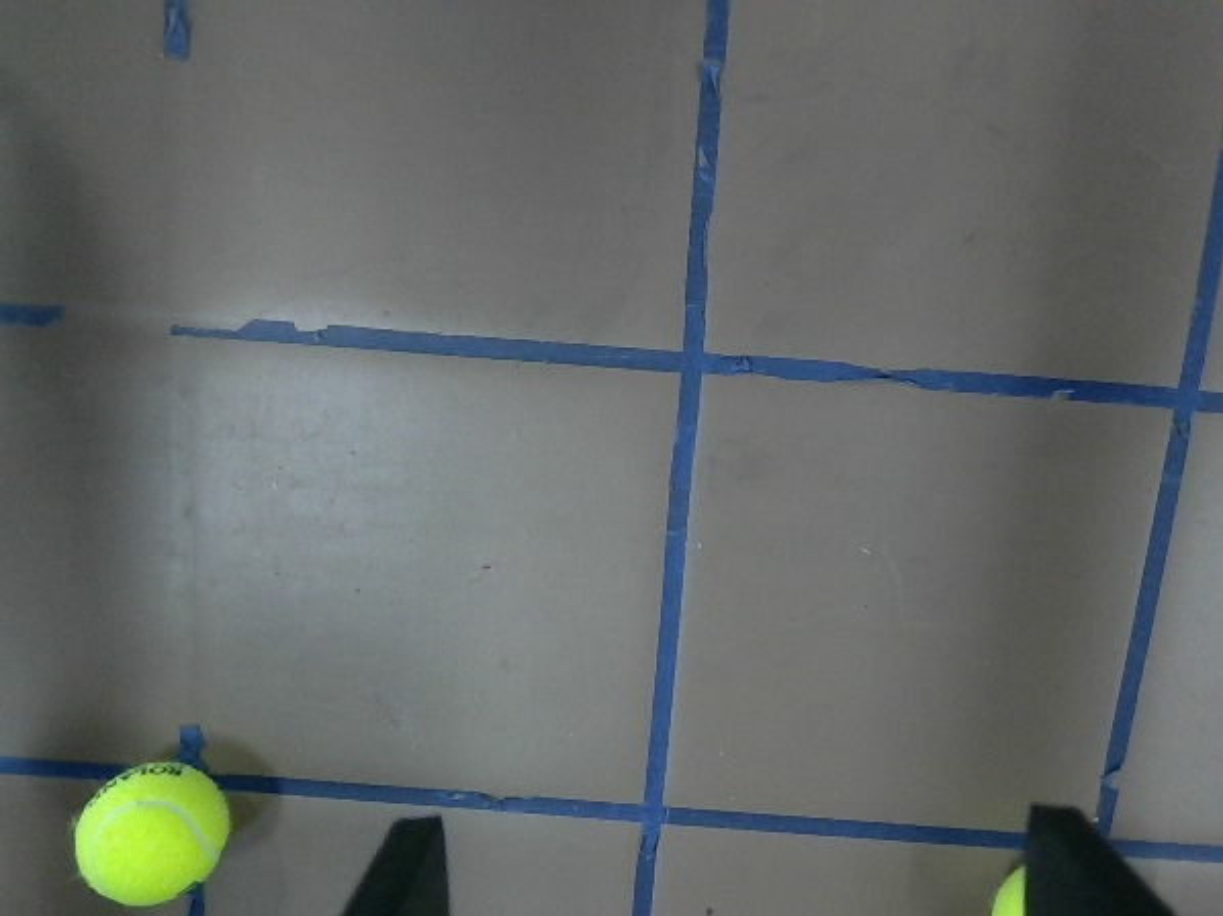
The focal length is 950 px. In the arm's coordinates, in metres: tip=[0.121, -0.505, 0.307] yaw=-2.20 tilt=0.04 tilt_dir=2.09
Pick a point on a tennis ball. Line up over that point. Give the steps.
Tennis ball: pixel (152, 829)
Where the gripper would land: (694, 515)
Offset right in the image ≈ -0.260 m
Offset up in the image ≈ -0.136 m
Image right, in the arm's axes = (cos(yaw), sin(yaw)) = (cos(-2.20), sin(-2.20)) = (-0.589, -0.808)
Image up, in the arm's axes = (-sin(yaw), cos(yaw)) = (0.808, -0.589)
Move = offset right × image right + offset up × image up = -0.260 × (-0.589, -0.808) + (-0.136) × (0.808, -0.589) = (0.043, 0.290) m
Goal = tip + move = (0.121, -0.505) + (0.043, 0.290) = (0.164, -0.215) m
Distance to move = √(0.043² + 0.290²) = 0.293 m
Already lined up (within 0.02 m)? 0.293 ≥ 0.02, so no
